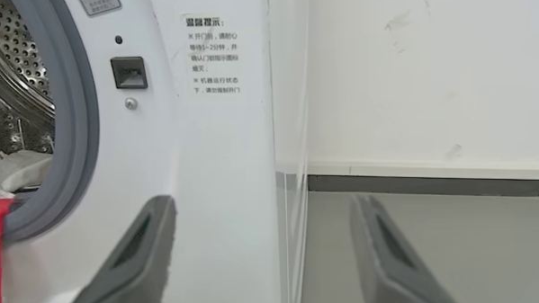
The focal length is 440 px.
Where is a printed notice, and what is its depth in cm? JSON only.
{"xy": [211, 39], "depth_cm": 26.3}
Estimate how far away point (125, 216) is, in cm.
37.8
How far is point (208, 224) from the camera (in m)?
0.342
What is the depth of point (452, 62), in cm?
82.2
